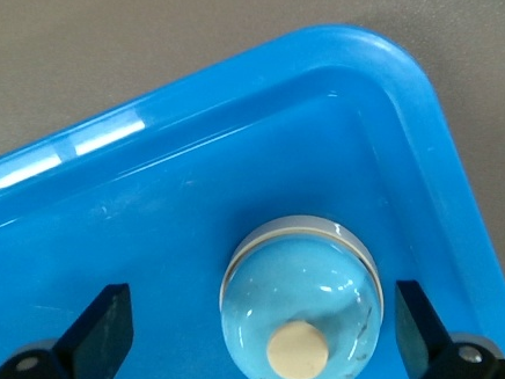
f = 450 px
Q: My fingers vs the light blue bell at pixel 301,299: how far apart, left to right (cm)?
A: right: 1.4
